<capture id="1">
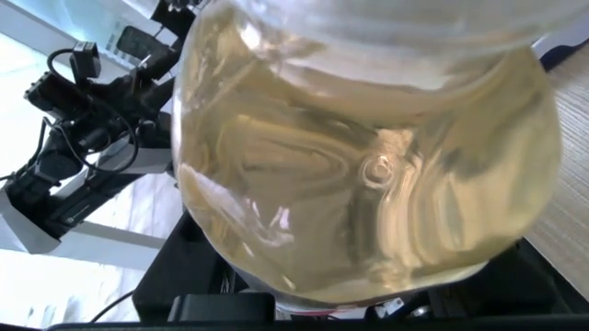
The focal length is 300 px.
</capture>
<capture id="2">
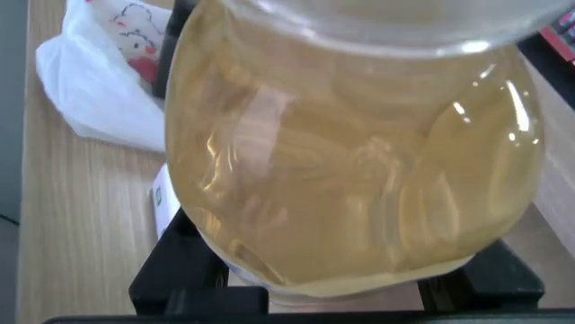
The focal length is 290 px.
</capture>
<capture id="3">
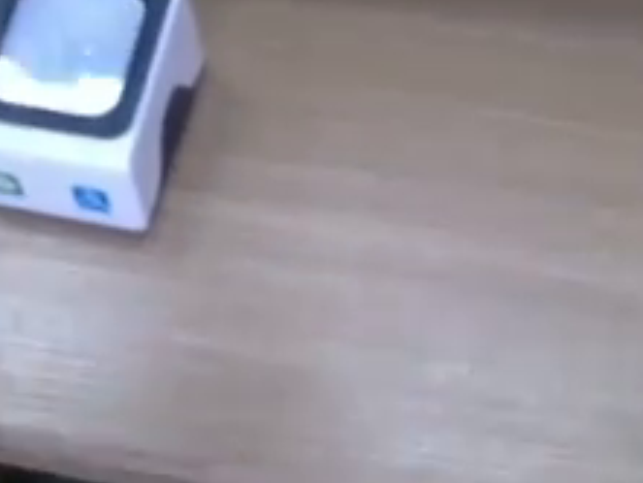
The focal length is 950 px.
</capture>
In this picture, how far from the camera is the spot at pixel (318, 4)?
53.7 centimetres
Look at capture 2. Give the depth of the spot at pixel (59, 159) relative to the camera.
29.6 centimetres
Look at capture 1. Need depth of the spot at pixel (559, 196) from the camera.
33.0 centimetres
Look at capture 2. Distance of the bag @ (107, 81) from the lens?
27.4 centimetres
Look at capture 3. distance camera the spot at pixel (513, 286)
45.3 centimetres
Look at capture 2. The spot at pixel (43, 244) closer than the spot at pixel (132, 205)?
Yes
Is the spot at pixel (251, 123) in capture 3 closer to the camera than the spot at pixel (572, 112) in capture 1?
No
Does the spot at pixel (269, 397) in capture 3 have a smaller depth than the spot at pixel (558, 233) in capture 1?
No
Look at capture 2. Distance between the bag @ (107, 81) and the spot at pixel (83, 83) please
2.4 centimetres
